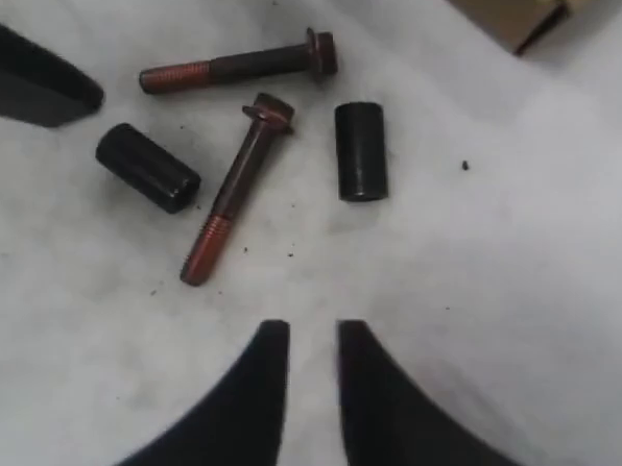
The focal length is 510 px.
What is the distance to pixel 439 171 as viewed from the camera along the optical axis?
190 mm

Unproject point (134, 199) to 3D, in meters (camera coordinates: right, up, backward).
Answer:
(-0.067, 0.013, -0.195)

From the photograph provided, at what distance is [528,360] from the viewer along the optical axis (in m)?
0.182

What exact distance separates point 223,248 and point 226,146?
3.9cm

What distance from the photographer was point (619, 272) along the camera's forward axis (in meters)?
0.183

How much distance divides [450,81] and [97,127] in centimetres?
13.7

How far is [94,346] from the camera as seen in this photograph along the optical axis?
0.190 meters

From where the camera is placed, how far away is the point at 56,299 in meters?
0.193

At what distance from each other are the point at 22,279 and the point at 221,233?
78mm

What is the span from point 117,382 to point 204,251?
0.057 m

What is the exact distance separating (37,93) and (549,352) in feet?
0.581

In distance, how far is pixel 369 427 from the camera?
0.268 ft

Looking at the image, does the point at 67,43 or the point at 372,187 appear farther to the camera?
the point at 67,43

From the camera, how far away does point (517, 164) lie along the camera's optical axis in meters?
0.189

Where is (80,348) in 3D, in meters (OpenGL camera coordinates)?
(-0.084, -0.042, -0.190)

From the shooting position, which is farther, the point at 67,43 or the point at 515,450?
the point at 67,43

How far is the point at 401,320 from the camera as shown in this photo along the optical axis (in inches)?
7.30

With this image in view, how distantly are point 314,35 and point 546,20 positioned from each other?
0.078 m

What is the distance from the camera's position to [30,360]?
0.627 feet

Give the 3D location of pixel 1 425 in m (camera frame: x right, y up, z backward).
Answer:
(-0.112, -0.070, -0.190)
